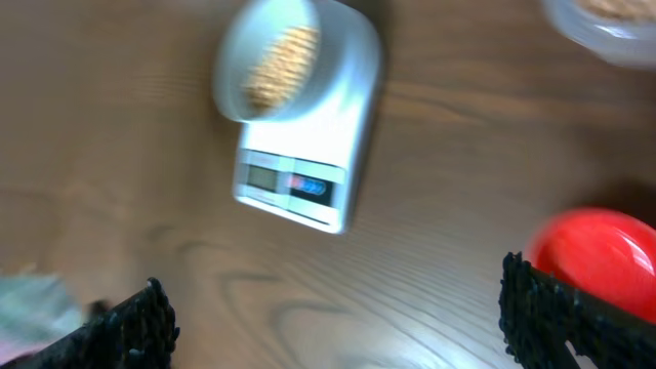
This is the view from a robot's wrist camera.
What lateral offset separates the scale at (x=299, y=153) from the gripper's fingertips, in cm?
Estimate: 2.7 cm to the left.
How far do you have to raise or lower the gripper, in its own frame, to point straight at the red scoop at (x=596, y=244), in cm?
You'd move 3.8 cm down.
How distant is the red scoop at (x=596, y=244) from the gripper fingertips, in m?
approx 0.180 m
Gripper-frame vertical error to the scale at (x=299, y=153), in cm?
Shift 4.1 cm down.
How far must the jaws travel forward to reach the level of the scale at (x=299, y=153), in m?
The scale at (x=299, y=153): 0.244 m.
